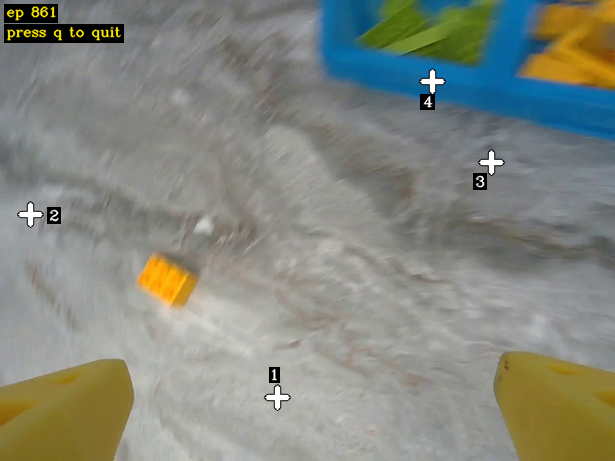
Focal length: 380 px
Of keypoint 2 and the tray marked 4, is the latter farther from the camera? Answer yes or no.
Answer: no
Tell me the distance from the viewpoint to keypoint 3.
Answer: ~12.6 in
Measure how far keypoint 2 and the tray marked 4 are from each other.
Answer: ~18.7 in
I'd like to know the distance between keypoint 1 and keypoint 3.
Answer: ~10.6 in
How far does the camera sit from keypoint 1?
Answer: ~12.0 in
